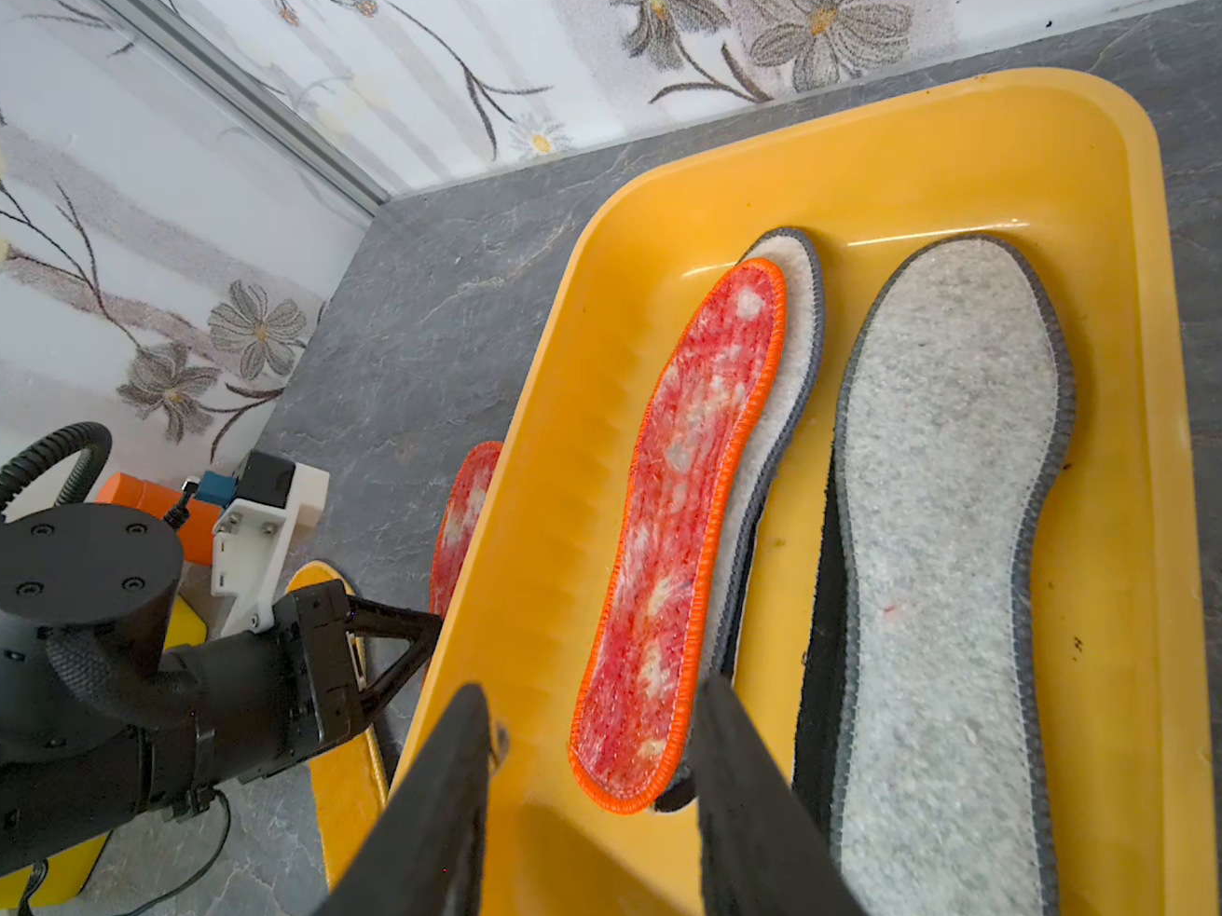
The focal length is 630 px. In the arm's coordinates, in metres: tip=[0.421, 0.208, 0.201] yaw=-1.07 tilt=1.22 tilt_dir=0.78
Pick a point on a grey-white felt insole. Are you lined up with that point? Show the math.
Grey-white felt insole: at (955, 410)
Going straight down, the gripper lands at: (895, 819)
Offset right in the image ≈ 0.057 m
Offset up in the image ≈ 0.121 m
Image right, in the arm's axes = (cos(yaw), sin(yaw)) = (cos(-1.07), sin(-1.07)) = (0.480, -0.877)
Image up, in the arm's axes = (-sin(yaw), cos(yaw)) = (0.877, 0.480)
Move = offset right · image right + offset up · image up = 0.057 · (0.480, -0.877) + 0.121 · (0.877, 0.480) = (0.133, 0.008) m
Goal = tip + move = (0.421, 0.208) + (0.133, 0.008) = (0.554, 0.216) m
Length of the move = √(0.133² + 0.008²) = 0.133 m
Lined up (within 0.02 m)? 0.133 ≥ 0.02, so no
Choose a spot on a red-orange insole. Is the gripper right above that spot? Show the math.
Red-orange insole: at (633, 713)
Going straight down, the gripper lands at: (895, 819)
Offset right in the image ≈ -0.088 m
Offset up in the image ≈ 0.035 m
Image right, in the arm's axes = (cos(yaw), sin(yaw)) = (cos(-1.07), sin(-1.07)) = (0.480, -0.877)
Image up, in the arm's axes = (-sin(yaw), cos(yaw)) = (0.877, 0.480)
Move = offset right · image right + offset up · image up = -0.088 · (0.480, -0.877) + 0.035 · (0.877, 0.480) = (-0.012, 0.094) m
Goal = tip + move = (0.421, 0.208) + (-0.012, 0.094) = (0.409, 0.302) m
Length of the move = √((-0.012)² + 0.094²) = 0.095 m
Lined up (within 0.02 m)? 0.095 ≥ 0.02, so no
